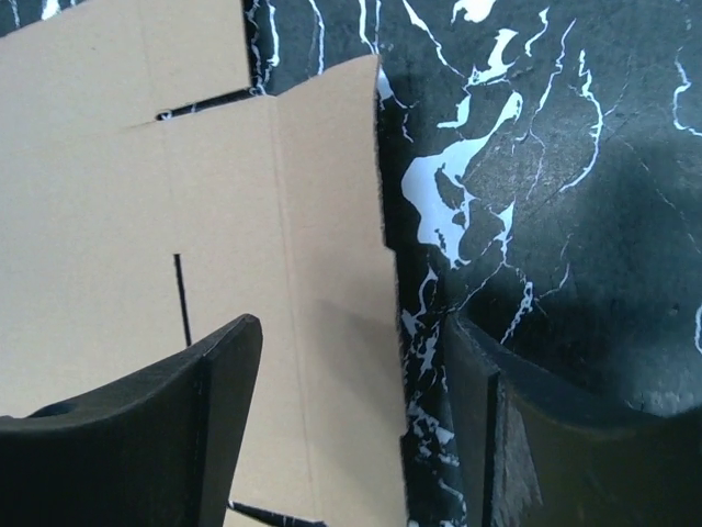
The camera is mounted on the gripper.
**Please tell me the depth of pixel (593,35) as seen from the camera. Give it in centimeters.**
Its depth is about 13.3 cm.

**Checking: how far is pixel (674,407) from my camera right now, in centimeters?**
About 13.4 cm.

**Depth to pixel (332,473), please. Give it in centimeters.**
Roughly 19.7 cm from the viewpoint.

